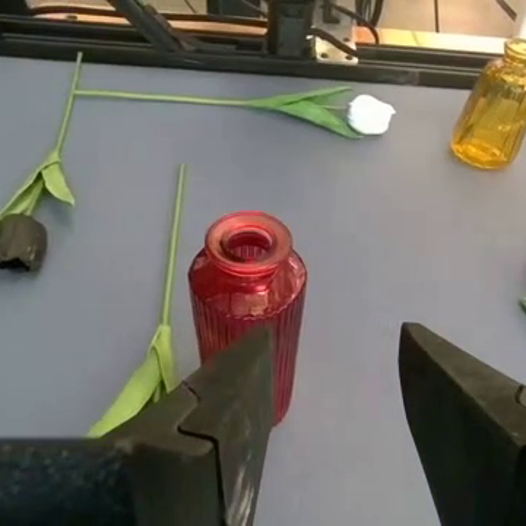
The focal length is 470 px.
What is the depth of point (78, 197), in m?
0.39
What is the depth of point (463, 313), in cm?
34.1
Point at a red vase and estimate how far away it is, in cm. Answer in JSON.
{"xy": [249, 269], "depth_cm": 18.1}
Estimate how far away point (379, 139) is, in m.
0.49
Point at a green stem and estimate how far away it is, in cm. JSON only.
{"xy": [184, 168], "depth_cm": 43.0}
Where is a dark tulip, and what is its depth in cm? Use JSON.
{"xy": [18, 233], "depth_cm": 32.7}
